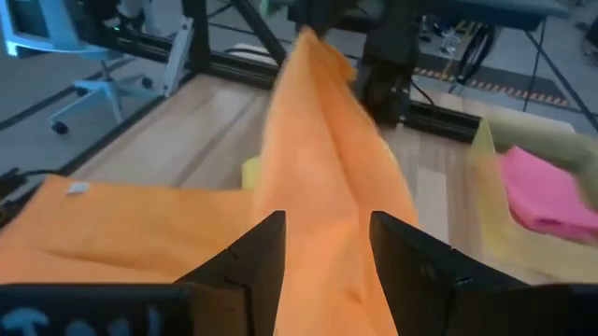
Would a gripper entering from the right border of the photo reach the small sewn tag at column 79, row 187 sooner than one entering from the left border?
no
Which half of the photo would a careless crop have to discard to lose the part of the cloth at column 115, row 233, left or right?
left
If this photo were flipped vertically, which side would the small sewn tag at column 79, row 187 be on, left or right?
left
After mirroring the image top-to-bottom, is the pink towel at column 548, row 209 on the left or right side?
right
